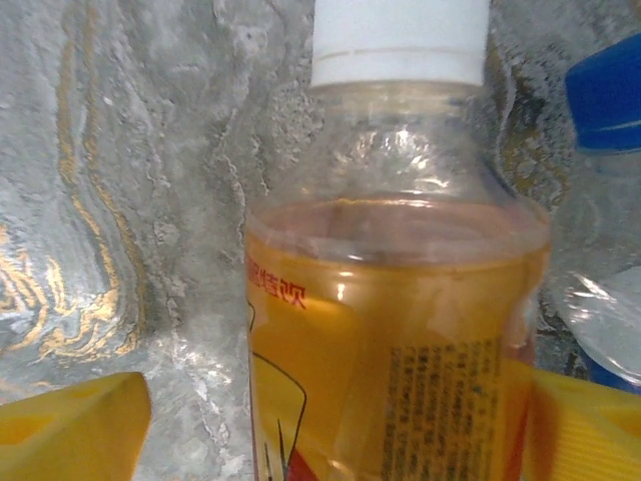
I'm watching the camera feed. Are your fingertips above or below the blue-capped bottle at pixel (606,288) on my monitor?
Below.
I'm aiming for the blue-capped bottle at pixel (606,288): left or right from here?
Right.
